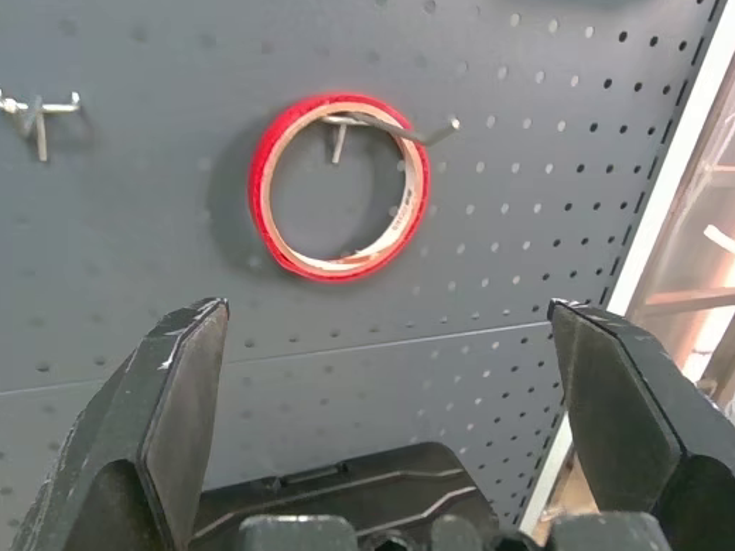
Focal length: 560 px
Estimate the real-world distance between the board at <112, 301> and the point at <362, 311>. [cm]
I'd say 13.0 cm.
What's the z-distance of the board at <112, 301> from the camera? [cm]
25.1 cm, roughly.
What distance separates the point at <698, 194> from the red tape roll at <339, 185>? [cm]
About 26.8 cm apart.
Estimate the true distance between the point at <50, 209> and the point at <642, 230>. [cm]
About 35.3 cm apart.
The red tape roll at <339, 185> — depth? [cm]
Around 27.4 cm.
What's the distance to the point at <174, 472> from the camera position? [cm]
Roughly 8.6 cm.
